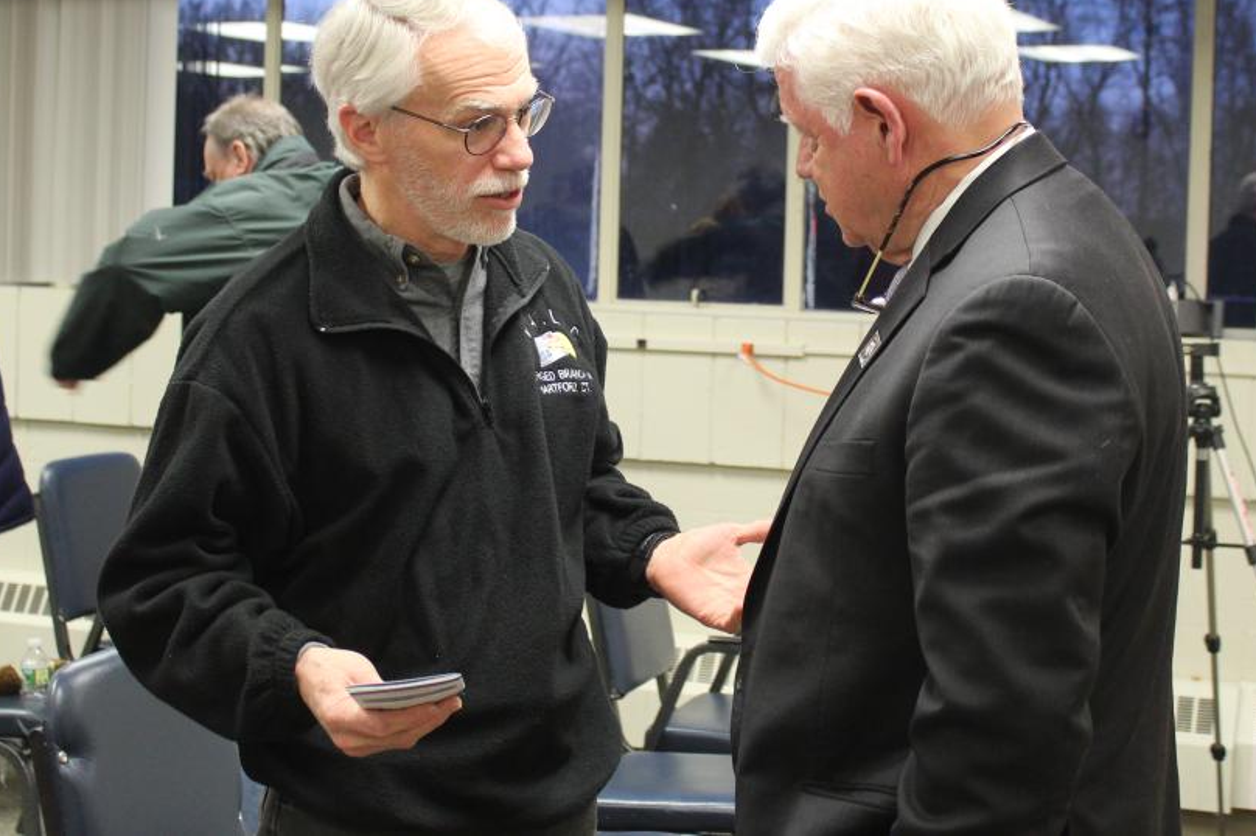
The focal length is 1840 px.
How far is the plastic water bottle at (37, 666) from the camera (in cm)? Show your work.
Opposite edges: (43, 641), (29, 693)
Real size: about 12.6 cm
Size in pixels = sqrt((43 - 29)^2 + (693 - 641)^2) = 54 px
Depth = focal length * real size / size in pixels = 1840 * 12.6 / 54 = 429.3 cm
